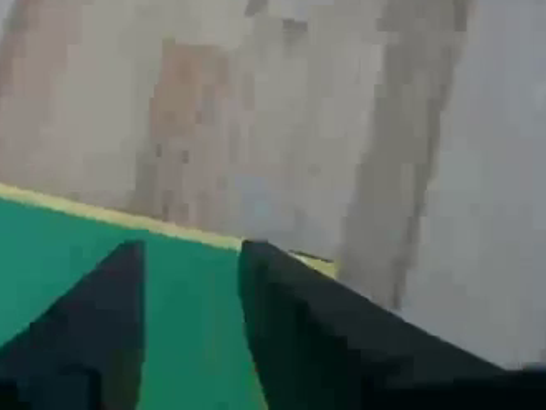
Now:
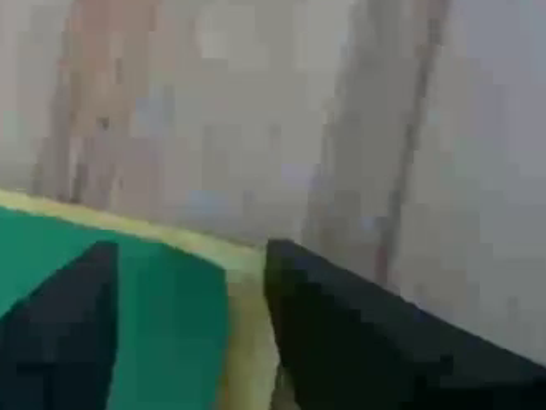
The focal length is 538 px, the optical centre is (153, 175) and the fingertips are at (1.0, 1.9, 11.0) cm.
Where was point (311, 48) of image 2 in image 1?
[345, 101]
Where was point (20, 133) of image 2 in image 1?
[119, 164]
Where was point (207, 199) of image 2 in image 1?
[265, 218]
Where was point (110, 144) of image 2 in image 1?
[189, 175]
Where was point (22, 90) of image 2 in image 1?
[121, 131]
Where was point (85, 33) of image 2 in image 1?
[171, 89]
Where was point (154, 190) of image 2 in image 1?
[224, 211]
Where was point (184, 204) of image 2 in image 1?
[248, 221]
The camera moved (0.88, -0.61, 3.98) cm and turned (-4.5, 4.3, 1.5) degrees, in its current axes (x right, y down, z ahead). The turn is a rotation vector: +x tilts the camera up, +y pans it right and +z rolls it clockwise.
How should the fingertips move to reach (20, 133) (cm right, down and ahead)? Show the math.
Same point in image 1: (119, 164)
Lens distortion: small
With the camera's turn undone = (119, 164) rotated by (4.5, -4.3, -1.5) degrees = (77, 123)
Parallax in x = 77 - 20 = 57 px
Pixels from centre = 77 - 153 = -76 px
Depth = (focal length * move right - pixels from centre * move ahead) / parallax = (538 * 0.88 - (-76) * 3.98) / 57 = (473.44 - (-302.48)) / 57 = 775.92 / 57 = 13.6 cm
Right of the camera = (x - centre x) * depth / focal length = (20 - 153) * 13.6 / 538 = -3.4 cm
Down from the camera = (y - centre y) * depth / focal length = (133 - 175) * 13.6 / 538 = -1.1 cm
Offset = (right, down, depth) - fingertips = (-3.4, -1.1, 13.6) - (1.0, 1.9, 11.0) = (-4.4, -3.0, 2.6) cm
Between the fingers? no
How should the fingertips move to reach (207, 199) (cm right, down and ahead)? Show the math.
Same point in image 1: (265, 218)
Lens distortion: small
With the camera's turn undone = (265, 218) rotated by (4.5, -4.3, -1.5) degrees = (224, 173)
Parallax in y = 173 - 199 = -26 px
Pixels from centre = 173 - 175 = -2 px
Depth = (focal length * move down - pixels from centre * move ahead) / parallax = (538 * (-0.61) - (-2) * 3.98) / (-26) = (-328.18 - (-7.96)) / (-26) = -320.22 / (-26) = 12.3 cm
Right of the camera = (x - centre x) * depth / focal length = (207 - 153) * 12.3 / 538 = 1.2 cm
Down from the camera = (y - centre y) * depth / focal length = (199 - 175) * 12.3 / 538 = 0.5 cm
Offset = (right, down, depth) - fingertips = (1.2, 0.5, 12.3) - (1.0, 1.9, 11.0) = (0.2, -1.4, 1.3) cm
Between the fingers? no
